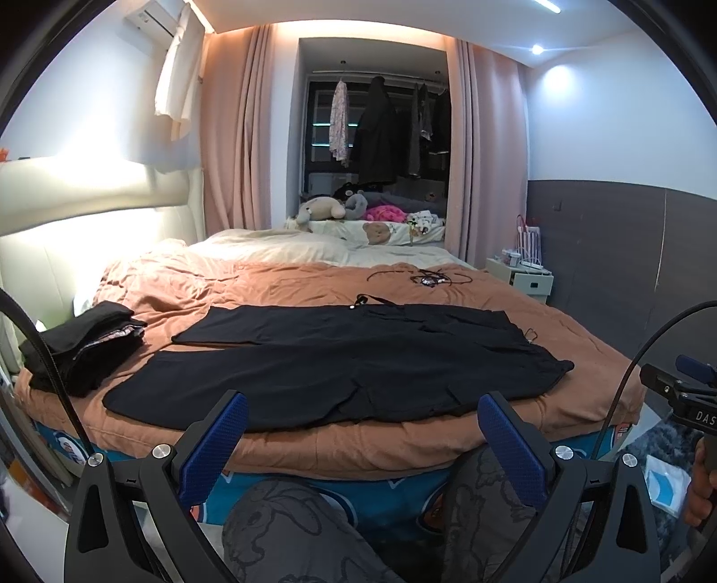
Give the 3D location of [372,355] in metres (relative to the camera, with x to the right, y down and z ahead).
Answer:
(0.025, 0.084, 0.526)

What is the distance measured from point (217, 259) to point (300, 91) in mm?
1651

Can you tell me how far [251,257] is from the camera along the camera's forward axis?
1.22 meters

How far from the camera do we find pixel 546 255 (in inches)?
66.64

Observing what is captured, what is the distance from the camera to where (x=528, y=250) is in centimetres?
169.9

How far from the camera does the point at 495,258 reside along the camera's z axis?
1814 millimetres

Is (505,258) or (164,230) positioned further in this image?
(505,258)

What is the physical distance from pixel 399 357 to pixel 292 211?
5.919 feet

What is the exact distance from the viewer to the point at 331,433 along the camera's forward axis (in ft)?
1.15

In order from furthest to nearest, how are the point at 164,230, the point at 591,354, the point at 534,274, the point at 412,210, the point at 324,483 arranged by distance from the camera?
1. the point at 412,210
2. the point at 534,274
3. the point at 164,230
4. the point at 591,354
5. the point at 324,483

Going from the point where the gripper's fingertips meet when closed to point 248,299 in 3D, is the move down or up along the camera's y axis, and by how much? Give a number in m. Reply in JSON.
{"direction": "up", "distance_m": 0.074}

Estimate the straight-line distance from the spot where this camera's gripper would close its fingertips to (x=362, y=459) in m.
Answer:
0.26

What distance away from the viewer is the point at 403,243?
1.92 metres

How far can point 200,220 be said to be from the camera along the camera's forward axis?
1.64m

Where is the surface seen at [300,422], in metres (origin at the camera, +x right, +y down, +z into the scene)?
(-0.080, 0.151, 0.349)

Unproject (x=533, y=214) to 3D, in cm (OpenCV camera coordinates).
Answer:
(137.6, -77.2, 178.4)

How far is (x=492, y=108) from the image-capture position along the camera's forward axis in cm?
147.4

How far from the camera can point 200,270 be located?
1001 mm

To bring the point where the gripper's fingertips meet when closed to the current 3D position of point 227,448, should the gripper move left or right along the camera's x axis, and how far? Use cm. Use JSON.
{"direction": "left", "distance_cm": 4.8}

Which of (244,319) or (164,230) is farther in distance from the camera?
(164,230)

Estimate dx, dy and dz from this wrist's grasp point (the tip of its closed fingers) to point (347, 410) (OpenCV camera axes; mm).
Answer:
(-17, 108, 251)

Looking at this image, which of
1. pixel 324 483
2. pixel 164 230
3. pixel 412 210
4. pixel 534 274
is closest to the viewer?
pixel 324 483

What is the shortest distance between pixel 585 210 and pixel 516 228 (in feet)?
1.95

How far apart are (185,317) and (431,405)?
72.5 centimetres

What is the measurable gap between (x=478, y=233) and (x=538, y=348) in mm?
1484

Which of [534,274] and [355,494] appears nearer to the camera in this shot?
[355,494]

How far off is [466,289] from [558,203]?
1.38m
